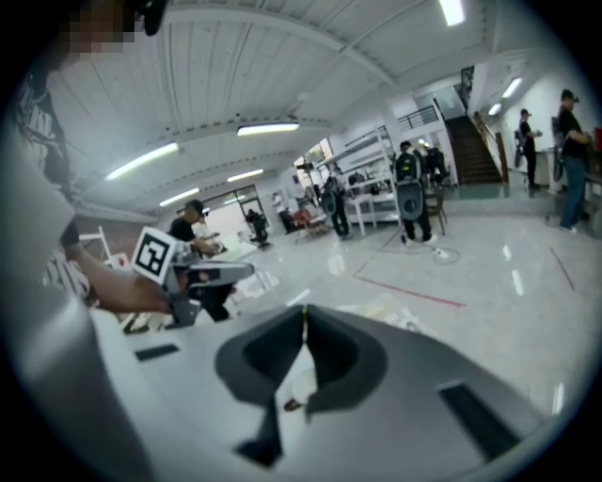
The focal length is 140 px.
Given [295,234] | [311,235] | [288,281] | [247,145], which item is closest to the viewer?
[288,281]

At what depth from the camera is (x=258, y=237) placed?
4.319 metres

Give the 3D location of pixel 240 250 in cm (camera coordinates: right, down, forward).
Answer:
(-73.4, 16.3, 146.9)

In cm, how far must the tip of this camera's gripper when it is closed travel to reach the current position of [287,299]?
180.0

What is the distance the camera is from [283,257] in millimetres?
3227

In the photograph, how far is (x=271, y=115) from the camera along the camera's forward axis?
2.216 meters

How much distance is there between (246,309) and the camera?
174.4cm

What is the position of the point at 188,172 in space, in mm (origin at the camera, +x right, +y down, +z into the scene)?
(-3157, -1703, 2921)

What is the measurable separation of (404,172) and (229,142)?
3.426m

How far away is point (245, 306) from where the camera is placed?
1.817 m

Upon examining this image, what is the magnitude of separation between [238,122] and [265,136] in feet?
3.267

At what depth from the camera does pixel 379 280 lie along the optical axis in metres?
1.440

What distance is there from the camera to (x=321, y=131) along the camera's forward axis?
347.9 cm

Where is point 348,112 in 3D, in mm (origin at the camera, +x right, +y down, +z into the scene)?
(1032, -3040, 2709)

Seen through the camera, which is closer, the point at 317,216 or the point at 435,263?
the point at 435,263

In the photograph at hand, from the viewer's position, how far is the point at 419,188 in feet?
4.489

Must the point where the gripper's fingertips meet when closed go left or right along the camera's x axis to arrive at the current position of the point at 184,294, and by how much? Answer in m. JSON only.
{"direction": "left", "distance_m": 0.189}

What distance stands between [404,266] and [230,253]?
2.035 meters

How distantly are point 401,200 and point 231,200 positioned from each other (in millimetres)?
5419

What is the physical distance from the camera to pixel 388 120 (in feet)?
7.058

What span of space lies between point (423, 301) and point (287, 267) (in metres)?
2.181

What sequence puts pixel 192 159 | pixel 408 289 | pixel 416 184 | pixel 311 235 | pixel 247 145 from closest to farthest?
pixel 408 289, pixel 416 184, pixel 192 159, pixel 247 145, pixel 311 235

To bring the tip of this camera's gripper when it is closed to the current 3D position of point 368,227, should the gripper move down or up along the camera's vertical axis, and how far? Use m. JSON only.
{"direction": "up", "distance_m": 0.261}

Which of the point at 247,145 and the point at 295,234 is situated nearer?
the point at 247,145

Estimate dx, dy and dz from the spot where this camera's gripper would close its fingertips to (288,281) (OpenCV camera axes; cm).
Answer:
(-28.1, 66.0, 205.6)

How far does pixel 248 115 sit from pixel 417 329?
10.644 feet

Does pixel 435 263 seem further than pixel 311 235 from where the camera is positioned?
No
